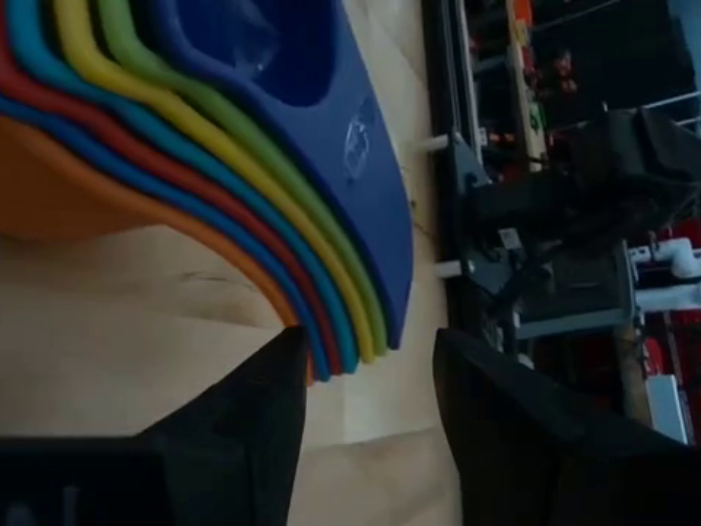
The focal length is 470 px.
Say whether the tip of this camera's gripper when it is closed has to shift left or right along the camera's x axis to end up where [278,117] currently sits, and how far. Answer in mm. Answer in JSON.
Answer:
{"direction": "left", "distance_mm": 17}

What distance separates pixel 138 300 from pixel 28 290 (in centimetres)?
3.0

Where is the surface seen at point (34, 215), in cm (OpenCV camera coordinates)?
(-6.3, -1.0, 9.1)

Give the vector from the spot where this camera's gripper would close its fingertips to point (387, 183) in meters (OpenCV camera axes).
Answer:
(0.003, -0.039, 0.001)

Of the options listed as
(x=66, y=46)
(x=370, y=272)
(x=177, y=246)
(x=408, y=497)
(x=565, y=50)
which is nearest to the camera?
(x=66, y=46)

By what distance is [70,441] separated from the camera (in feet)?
0.11

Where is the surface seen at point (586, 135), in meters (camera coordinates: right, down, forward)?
(0.169, -0.092, 0.346)

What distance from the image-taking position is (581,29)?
302.4 cm

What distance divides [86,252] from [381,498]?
0.632ft

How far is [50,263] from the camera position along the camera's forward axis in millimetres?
111

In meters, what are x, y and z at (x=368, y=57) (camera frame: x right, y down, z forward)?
(0.012, -0.139, 0.321)

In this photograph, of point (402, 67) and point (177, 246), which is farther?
point (402, 67)

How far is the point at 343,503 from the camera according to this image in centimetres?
20.9

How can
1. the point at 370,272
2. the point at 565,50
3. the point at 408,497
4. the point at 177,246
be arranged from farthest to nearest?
the point at 565,50, the point at 408,497, the point at 177,246, the point at 370,272

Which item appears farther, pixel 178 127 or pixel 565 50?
pixel 565 50

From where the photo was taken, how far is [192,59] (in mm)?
65

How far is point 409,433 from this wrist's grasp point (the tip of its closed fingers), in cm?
19.4

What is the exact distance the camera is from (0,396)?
9.8cm

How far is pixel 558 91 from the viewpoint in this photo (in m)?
3.03

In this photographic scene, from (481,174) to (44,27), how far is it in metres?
0.40

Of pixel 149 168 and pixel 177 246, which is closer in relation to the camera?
pixel 149 168

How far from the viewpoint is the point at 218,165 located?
0.08 metres

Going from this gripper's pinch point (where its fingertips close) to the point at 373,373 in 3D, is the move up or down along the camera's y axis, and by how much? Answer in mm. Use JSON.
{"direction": "down", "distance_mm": 39}

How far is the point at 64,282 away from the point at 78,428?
36 mm

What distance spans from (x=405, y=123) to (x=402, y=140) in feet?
0.07

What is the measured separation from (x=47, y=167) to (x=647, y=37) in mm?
3560

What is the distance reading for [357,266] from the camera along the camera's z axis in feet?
0.33
